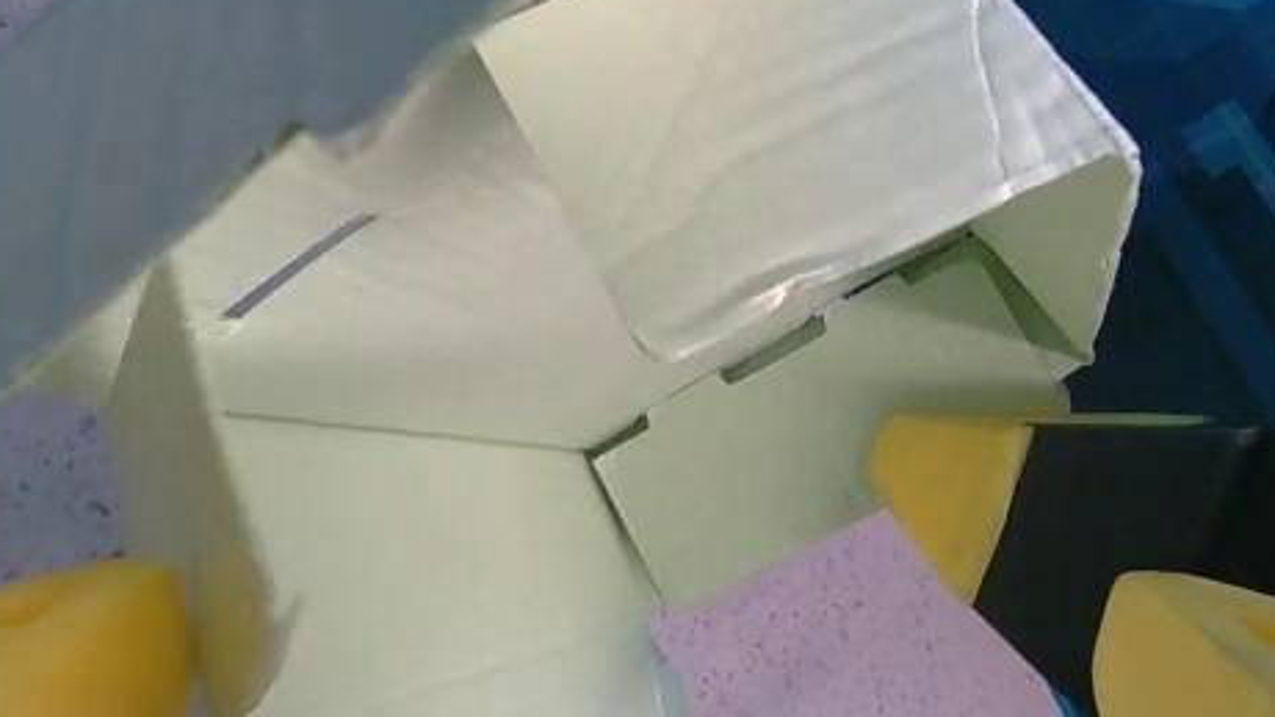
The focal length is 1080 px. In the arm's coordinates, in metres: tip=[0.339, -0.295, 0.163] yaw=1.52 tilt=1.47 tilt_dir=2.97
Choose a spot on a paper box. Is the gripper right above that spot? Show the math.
Paper box: at (482, 341)
Where the gripper would land: below the image
Error right in the image: about 0.006 m
Error up in the image: about 0.068 m
Image right, in the arm's axes = (cos(yaw), sin(yaw)) = (cos(1.52), sin(1.52)) = (0.051, 0.999)
Image up, in the arm's axes = (-sin(yaw), cos(yaw)) = (-0.999, 0.051)
Move = error right * image right + error up * image up = 0.006 * (0.051, 0.999) + 0.068 * (-0.999, 0.051) = (-0.068, 0.009) m
Target = tip + move = (0.339, -0.295) + (-0.068, 0.009) = (0.271, -0.286) m
Distance to move = sqrt((-0.068)^2 + 0.009^2) = 0.069 m
Lined up (within 0.02 m)? 0.069 >= 0.02, so no
